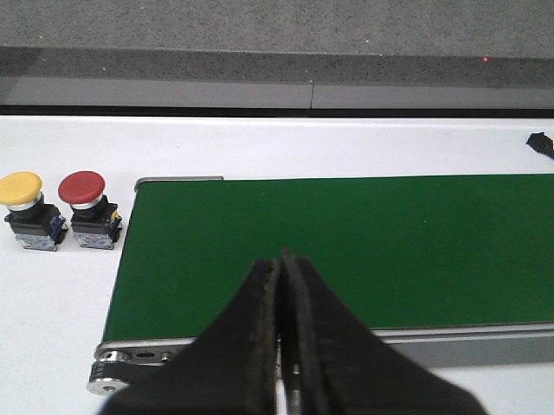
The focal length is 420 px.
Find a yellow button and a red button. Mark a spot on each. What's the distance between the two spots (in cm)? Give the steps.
Yellow button: at (20, 188), depth ≈ 37.1 cm
Red button: at (80, 188), depth ≈ 37.4 cm
Offset across the image ≈ 5.0 cm
Depth offset = 37.4 - 37.1 = 0.3 cm
Distance = √(offset across the image² + depth offset²) = √(5.0² + 0.3²) = 5.0 cm
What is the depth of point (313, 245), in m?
0.345
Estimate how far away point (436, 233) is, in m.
0.357
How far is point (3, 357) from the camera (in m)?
0.341
